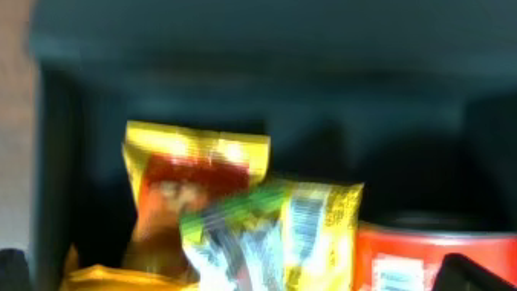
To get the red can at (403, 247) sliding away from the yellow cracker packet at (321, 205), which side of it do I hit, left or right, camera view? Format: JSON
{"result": "left"}
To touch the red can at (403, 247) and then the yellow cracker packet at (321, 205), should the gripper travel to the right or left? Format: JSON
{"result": "left"}
